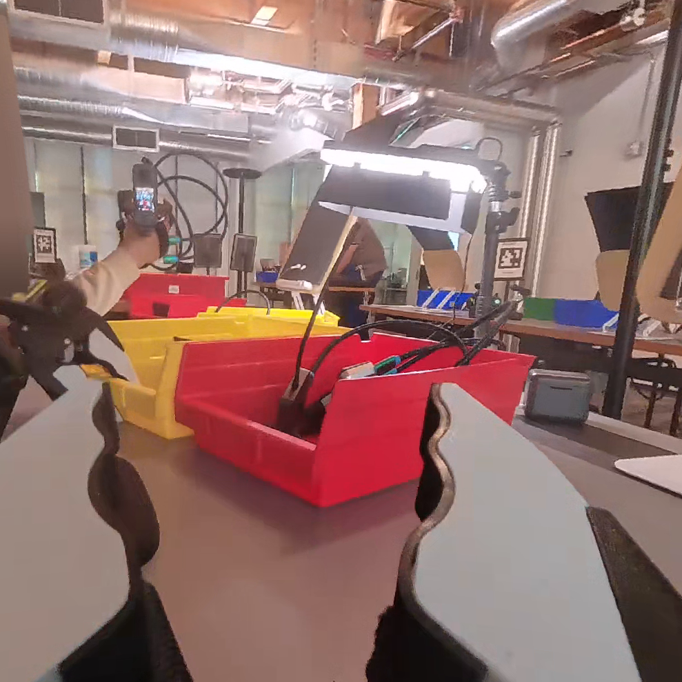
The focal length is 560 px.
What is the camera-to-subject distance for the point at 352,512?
1.345ft

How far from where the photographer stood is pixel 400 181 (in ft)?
3.308

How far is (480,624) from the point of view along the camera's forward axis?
0.069m

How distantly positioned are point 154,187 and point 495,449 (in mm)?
851

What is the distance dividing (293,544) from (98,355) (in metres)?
0.345

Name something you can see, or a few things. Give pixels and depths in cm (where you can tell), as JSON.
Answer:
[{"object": "red bin", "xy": [362, 443], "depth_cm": 42.2}, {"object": "yellow bin", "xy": [154, 350]}, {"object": "small grey box", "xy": [555, 394], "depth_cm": 75.1}, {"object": "black pole", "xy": [670, 114], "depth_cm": 166.6}, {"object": "grey table", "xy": [276, 558], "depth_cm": 33.1}]

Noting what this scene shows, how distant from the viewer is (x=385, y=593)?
0.998 feet

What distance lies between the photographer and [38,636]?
0.059 meters

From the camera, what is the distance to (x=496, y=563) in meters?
0.079

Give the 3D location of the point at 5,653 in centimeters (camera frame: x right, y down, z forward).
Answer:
(-4.0, 3.7, 5.7)

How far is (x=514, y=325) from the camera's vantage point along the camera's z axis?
97.42 inches

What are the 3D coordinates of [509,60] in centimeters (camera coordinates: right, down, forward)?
(132.8, -223.7, 520.1)

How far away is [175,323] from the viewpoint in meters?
0.751
